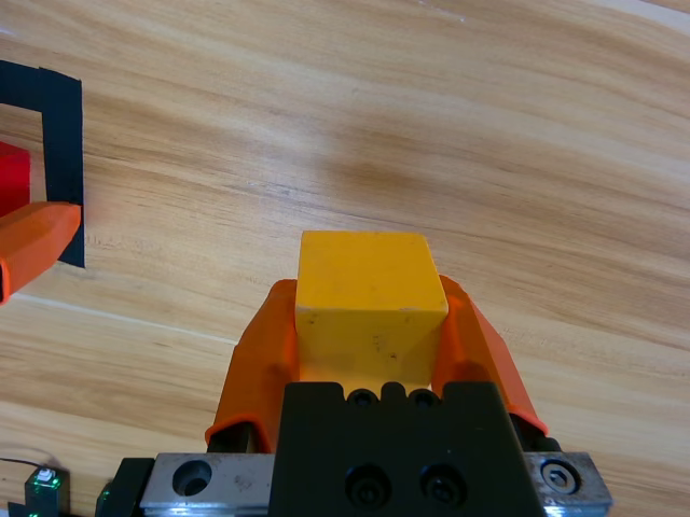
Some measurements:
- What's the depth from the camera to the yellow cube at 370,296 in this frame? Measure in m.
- 0.115 metres
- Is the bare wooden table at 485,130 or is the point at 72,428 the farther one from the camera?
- the point at 72,428
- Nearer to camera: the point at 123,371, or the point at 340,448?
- the point at 340,448
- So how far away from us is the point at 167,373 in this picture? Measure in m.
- 0.274 metres
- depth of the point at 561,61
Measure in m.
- 0.190 metres
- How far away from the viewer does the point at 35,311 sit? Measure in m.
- 0.257 metres
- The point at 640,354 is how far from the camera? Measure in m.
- 0.257 metres
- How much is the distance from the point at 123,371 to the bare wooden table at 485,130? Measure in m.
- 0.261 metres
